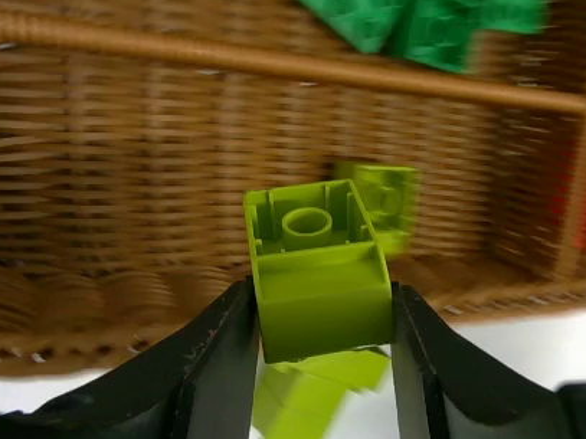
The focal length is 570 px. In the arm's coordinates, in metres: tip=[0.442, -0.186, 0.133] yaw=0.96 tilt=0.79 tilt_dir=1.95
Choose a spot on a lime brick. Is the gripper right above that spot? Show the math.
Lime brick: pixel (318, 269)
Going straight down, the gripper lands at: (325, 295)
Offset right in the image: about -0.006 m
Offset up in the image: about 0.010 m
Image right, in the arm's axes = (cos(yaw), sin(yaw)) = (cos(0.96), sin(0.96)) = (0.574, 0.819)
Image up, in the arm's axes = (-sin(yaw), cos(yaw)) = (-0.819, 0.574)
Move = offset right * image right + offset up * image up = -0.006 * (0.574, 0.819) + 0.010 * (-0.819, 0.574) = (-0.012, 0.001) m
Goal = tip + move = (0.442, -0.186) + (-0.012, 0.001) = (0.430, -0.185) m
Length of the move = sqrt((-0.012)^2 + 0.001^2) = 0.012 m
Lined up (within 0.02 m)? 0.012 < 0.02, so yes
